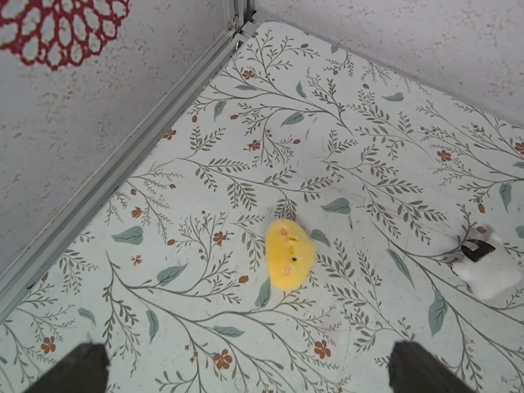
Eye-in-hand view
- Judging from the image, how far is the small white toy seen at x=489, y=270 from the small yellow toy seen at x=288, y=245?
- A string stretched from the small white toy seen at x=489, y=270 to the small yellow toy seen at x=288, y=245 would measure 18.3 cm.
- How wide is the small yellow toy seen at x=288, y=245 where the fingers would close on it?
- The small yellow toy seen at x=288, y=245 measures 4.8 cm across.
